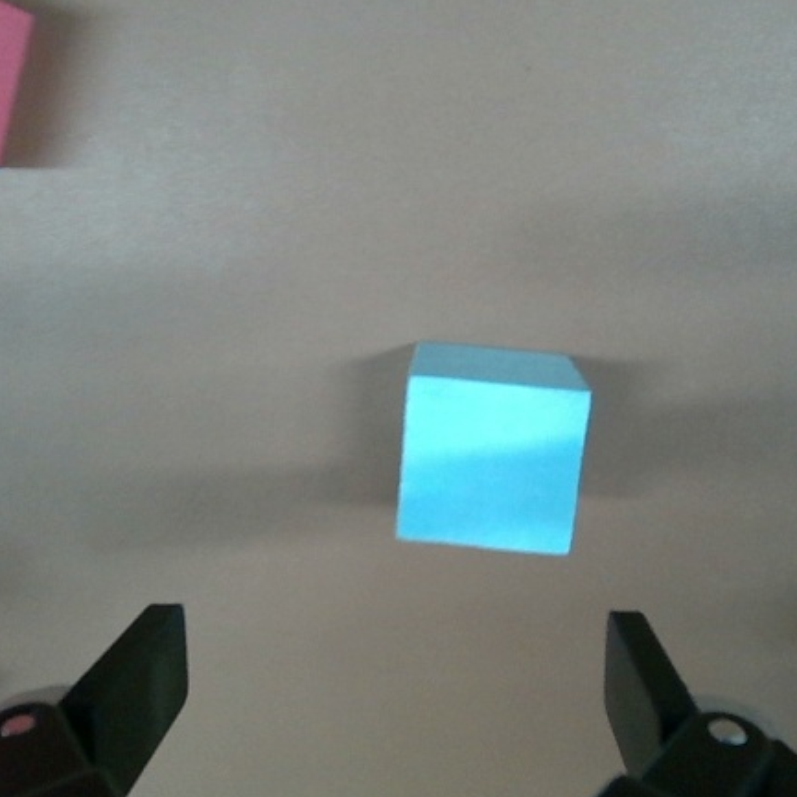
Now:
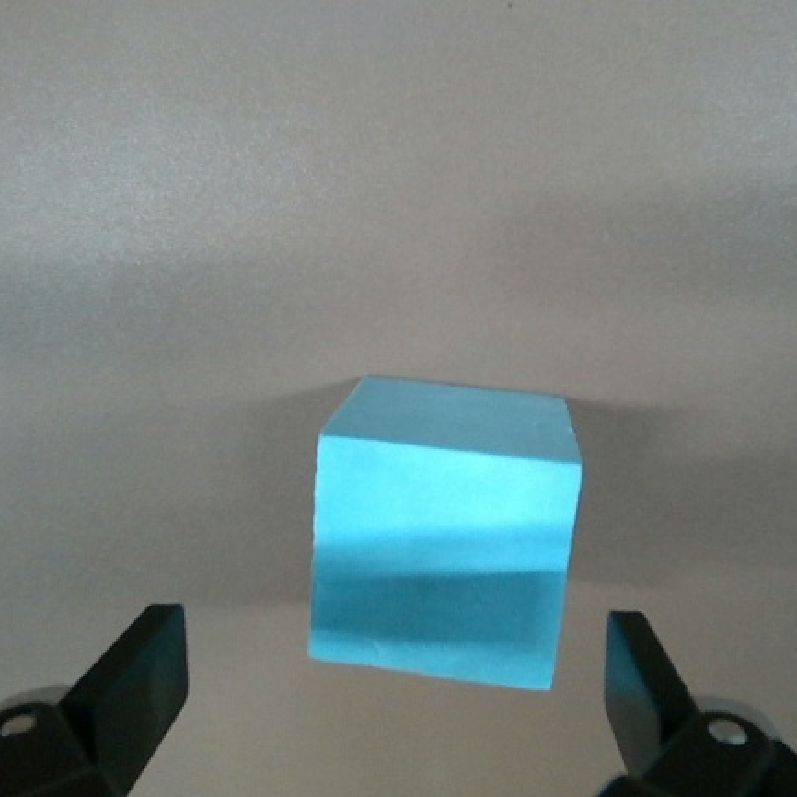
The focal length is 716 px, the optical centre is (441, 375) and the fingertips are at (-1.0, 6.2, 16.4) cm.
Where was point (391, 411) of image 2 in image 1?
[450, 361]
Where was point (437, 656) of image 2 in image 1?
[489, 533]
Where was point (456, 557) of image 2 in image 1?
[504, 461]
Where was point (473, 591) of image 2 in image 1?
[516, 486]
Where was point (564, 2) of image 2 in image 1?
[568, 67]
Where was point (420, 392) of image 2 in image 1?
[464, 351]
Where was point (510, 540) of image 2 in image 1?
[542, 447]
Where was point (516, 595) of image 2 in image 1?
[545, 488]
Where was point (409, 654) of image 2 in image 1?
[469, 532]
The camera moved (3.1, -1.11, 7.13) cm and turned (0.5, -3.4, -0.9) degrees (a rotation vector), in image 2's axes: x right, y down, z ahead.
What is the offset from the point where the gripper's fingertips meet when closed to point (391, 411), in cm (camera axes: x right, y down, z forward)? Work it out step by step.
Match in image 1: (450, 361)
Lens distortion: small
Without the rotation = (450, 361) rotated by (-0.5, 3.4, 0.9) degrees = (493, 368)
Shift in x = 493 - 391 = 102 px
Pixels from centre = 493 - 441 = 52 px
Depth = (focal length × move right - pixels from centre × move ahead) / shift = (716 × 3.1 - 52 × 7.13) / 102 = (2219.6 - 370.76) / 102 = 1848.84 / 102 = 18.1 cm
Right of the camera = (x - centre x) × depth / focal length = (391 - 441) × 18.1 / 716 = -1.3 cm
Down from the camera = (y - centre y) × depth / focal length = (411 - 375) × 18.1 / 716 = 0.9 cm
From the fingertips = (right, down, depth) - fingertips = (-1.3, 0.9, 18.1) - (-1.0, 6.2, 16.4) = (-0.3, -5.3, 1.7) cm
Between the fingers? no
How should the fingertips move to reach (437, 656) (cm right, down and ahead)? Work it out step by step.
Match in image 1: (489, 533)
Lens distortion: small
Without the rotation = (489, 533) rotated by (-0.5, 3.4, 0.9) degrees = (529, 542)
Shift in y = 542 - 656 = -114 px
Pixels from centre = 542 - 375 = 167 px
Depth = (focal length × move down - pixels from centre × move ahead) / shift = (716 × (-1.11) - 167 × 7.13) / (-114) = (-794.76 - 1190.71) / (-114) = -1985.47 / (-114) = 17.4 cm
Right of the camera = (x - centre x) × depth / focal length = (437 - 441) × 17.4 / 716 = -0.1 cm
Down from the camera = (y - centre y) × depth / focal length = (656 - 375) × 17.4 / 716 = 6.8 cm
From the fingertips = (right, down, depth) - fingertips = (-0.1, 6.8, 17.4) - (-1.0, 6.2, 16.4) = (0.9, 0.6, 1.0) cm
Between the fingers? maybe
